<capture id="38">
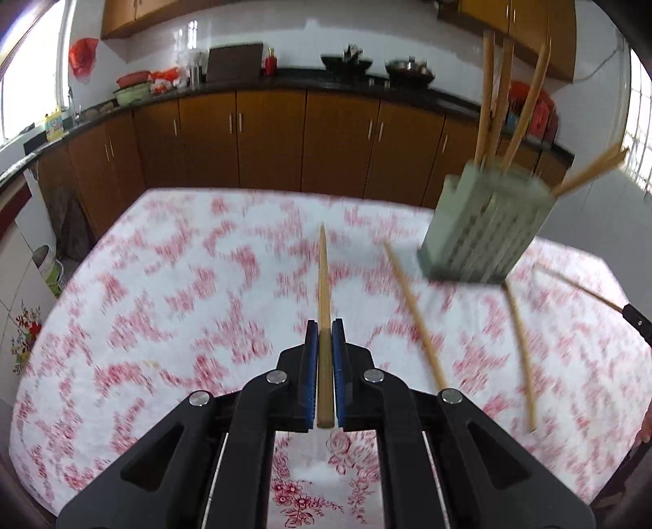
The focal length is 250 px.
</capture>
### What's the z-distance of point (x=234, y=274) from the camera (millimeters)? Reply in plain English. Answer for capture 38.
The camera sees point (x=234, y=274) at a depth of 249 mm.

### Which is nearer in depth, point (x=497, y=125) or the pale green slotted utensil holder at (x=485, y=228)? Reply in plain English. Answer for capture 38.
Between point (x=497, y=125) and the pale green slotted utensil holder at (x=485, y=228), the one that comes first in depth is point (x=497, y=125).

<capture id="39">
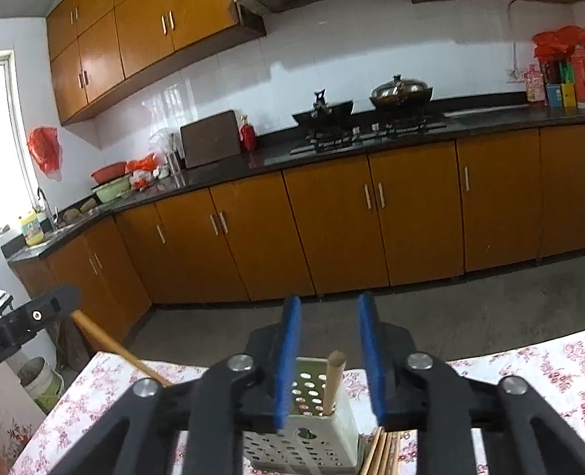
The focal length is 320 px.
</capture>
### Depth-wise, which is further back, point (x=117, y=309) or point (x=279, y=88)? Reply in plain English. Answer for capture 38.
Looking at point (x=117, y=309) and point (x=279, y=88), the one further back is point (x=279, y=88).

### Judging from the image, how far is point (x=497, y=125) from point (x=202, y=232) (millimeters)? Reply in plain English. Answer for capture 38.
The estimated distance from point (x=202, y=232) to point (x=497, y=125) is 335 mm.

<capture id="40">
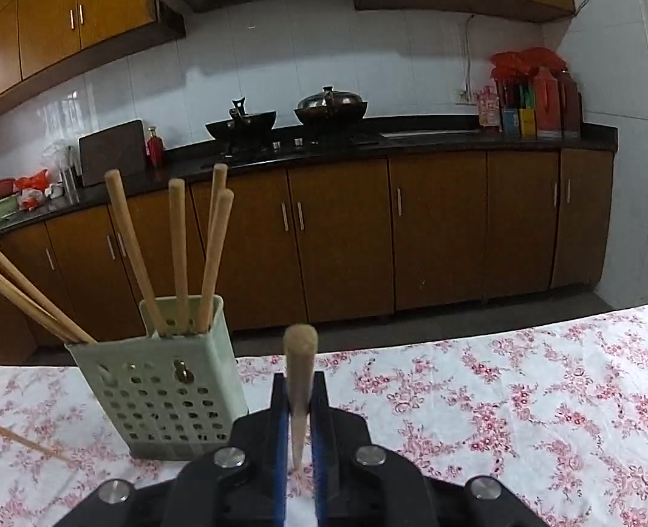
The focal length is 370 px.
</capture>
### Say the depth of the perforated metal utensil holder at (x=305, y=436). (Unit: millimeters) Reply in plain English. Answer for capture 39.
The distance from the camera to the perforated metal utensil holder at (x=305, y=436) is 227 mm.

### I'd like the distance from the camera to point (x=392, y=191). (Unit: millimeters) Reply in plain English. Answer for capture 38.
The estimated depth of point (x=392, y=191) from the camera is 1426 mm.

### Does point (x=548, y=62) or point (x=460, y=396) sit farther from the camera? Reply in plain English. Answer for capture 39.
Of point (x=548, y=62) and point (x=460, y=396), the one sitting further away is point (x=548, y=62).

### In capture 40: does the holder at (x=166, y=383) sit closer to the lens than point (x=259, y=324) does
yes

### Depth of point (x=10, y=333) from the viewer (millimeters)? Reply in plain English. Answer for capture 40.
Measured from the camera, point (x=10, y=333) is 1357 mm away.

